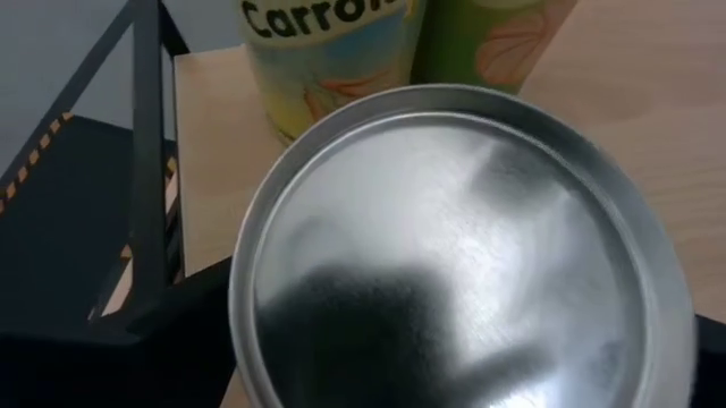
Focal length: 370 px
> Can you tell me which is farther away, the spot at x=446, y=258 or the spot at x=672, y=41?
spot at x=672, y=41
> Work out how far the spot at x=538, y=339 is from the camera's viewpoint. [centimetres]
6.3
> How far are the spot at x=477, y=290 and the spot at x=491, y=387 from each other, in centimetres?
1.6
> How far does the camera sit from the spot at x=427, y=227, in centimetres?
7.2
